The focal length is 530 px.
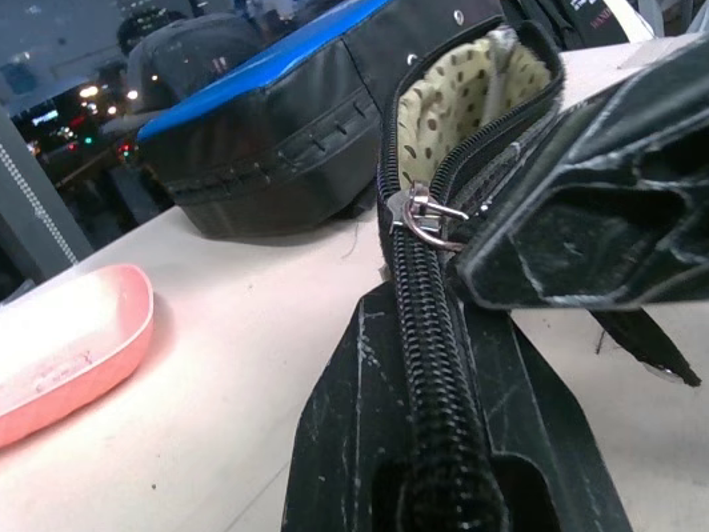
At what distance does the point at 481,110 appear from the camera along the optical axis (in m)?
0.146

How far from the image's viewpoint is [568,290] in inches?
2.50

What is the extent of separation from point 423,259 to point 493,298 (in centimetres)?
1.2

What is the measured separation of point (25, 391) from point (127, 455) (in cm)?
11.2

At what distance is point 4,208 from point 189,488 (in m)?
0.666

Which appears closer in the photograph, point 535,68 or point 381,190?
point 381,190

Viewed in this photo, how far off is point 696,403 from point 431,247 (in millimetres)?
145

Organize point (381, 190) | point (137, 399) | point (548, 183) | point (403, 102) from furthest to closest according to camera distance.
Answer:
point (137, 399) > point (403, 102) > point (381, 190) > point (548, 183)

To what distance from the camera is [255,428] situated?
0.237 metres

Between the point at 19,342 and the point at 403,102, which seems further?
the point at 19,342

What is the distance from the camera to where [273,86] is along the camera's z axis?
0.327m

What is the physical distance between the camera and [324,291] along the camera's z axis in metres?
0.325

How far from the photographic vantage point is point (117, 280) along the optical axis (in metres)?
0.373

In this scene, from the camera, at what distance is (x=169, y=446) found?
248 millimetres

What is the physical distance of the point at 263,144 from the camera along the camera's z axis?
13.42 inches

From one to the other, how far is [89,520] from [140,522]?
2.8 centimetres

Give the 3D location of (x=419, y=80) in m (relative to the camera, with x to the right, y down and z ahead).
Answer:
(0.017, -0.048, 0.134)

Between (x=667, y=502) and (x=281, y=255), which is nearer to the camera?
(x=667, y=502)

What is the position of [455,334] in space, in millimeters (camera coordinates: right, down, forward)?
(13, 9, 66)

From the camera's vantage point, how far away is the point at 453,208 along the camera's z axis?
0.308ft

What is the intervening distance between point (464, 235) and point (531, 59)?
78 mm

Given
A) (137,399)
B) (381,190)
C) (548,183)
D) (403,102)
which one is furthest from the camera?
(137,399)

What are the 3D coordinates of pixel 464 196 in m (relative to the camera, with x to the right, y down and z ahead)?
(0.021, -0.013, 0.101)
